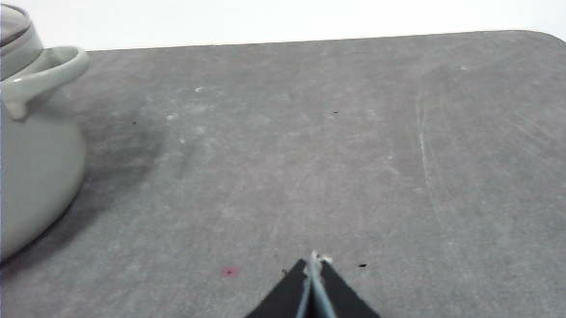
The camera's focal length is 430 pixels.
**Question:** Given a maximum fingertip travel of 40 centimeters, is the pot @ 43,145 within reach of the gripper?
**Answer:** Yes.

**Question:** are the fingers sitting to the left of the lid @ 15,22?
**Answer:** No.

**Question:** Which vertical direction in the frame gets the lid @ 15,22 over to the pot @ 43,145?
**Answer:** down

